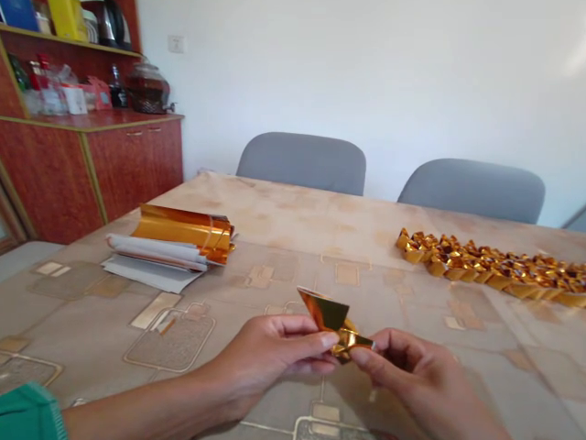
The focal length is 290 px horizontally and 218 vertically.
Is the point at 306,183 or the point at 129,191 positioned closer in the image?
the point at 306,183

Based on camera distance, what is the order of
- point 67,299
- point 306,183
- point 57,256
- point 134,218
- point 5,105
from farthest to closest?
point 5,105 → point 306,183 → point 134,218 → point 57,256 → point 67,299

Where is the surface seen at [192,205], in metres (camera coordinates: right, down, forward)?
(-0.220, -0.042, 0.625)

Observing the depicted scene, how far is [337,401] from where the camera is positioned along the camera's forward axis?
0.26 m

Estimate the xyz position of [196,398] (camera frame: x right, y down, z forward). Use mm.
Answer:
(-63, 155, 182)

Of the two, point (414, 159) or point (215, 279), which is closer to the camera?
point (215, 279)

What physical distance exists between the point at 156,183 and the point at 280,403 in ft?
5.58

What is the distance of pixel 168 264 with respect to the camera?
0.38m

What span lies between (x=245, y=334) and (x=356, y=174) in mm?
806

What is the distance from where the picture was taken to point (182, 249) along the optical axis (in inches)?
14.84

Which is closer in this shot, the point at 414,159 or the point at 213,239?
the point at 213,239

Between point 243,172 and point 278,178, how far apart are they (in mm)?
121

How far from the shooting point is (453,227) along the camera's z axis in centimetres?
72.0

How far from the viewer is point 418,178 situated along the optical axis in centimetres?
88.8

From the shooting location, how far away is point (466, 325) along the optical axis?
15.27 inches

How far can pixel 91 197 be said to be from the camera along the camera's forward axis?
1.25 meters

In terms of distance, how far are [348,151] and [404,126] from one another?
788 millimetres

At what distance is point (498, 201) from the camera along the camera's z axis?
843mm

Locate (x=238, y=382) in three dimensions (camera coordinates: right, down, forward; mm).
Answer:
(-38, 149, 194)

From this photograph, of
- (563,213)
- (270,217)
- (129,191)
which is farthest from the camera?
(563,213)

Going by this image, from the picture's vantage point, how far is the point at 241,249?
1.572 ft

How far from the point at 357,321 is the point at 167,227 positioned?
34.0cm

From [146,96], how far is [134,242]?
1.58 meters
